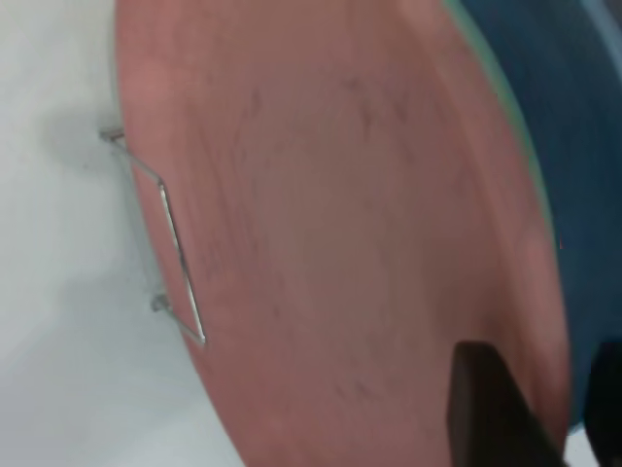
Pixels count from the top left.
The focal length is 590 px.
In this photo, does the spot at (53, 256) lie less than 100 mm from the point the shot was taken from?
no

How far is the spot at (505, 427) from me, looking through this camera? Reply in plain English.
92 mm or so.

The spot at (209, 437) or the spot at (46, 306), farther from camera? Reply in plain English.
the spot at (209, 437)

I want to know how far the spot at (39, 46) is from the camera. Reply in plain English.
Roughly 268 mm.

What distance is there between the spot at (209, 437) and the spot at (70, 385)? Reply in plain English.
Around 81 mm, point to point.

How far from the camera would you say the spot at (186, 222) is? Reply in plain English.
Approximately 267 mm.

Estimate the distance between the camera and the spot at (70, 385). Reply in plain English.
It's about 296 mm away.

